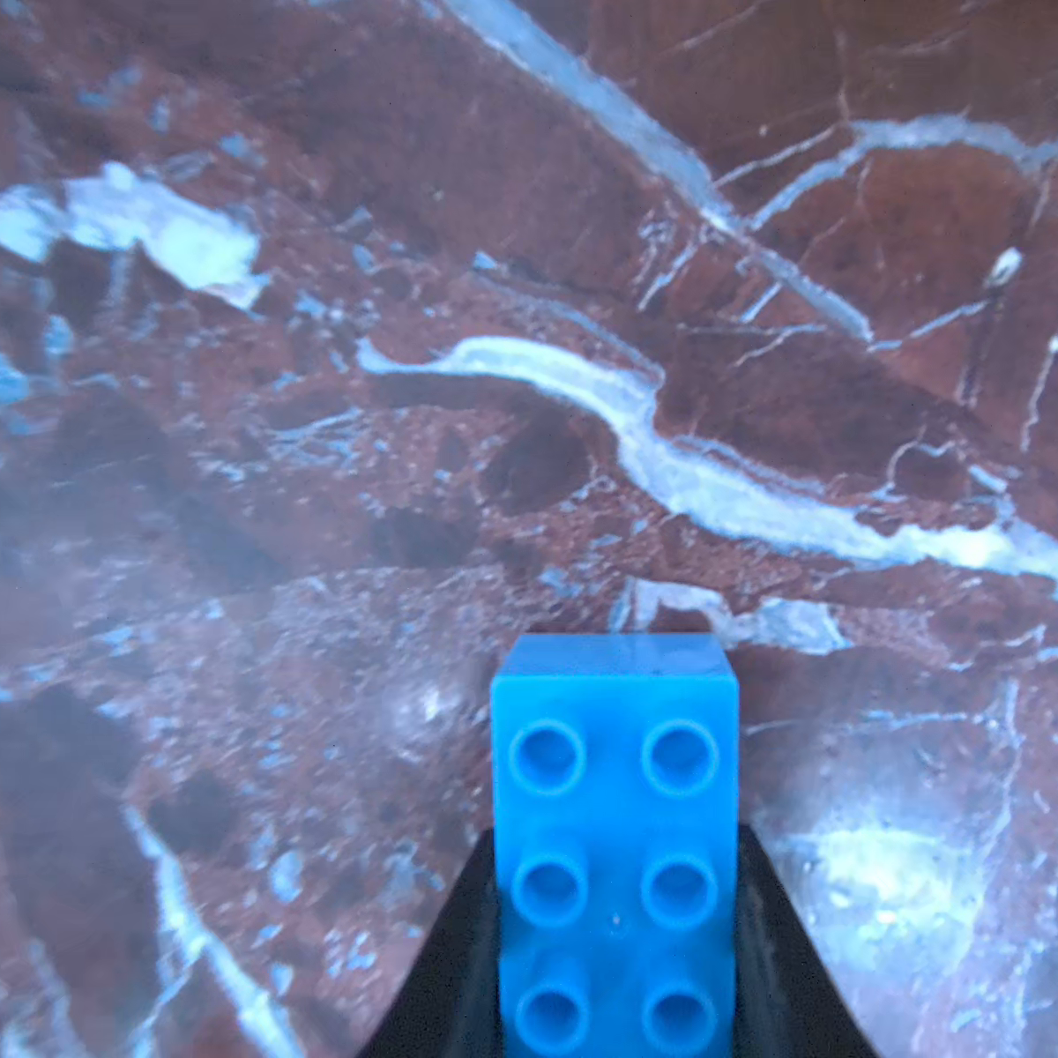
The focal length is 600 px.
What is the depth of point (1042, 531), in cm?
9.1
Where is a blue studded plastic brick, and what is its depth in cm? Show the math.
Pixel: (613, 711)
Edges: (495, 846), (735, 846)
Span in the image = 735 - 495 = 240 px
Actual span: about 3.1 cm
Distance = focal length * actual span / span in the image = 600 * 3.1 / 240 = 7.8 cm
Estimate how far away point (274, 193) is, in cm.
9.1
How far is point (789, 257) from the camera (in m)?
0.09
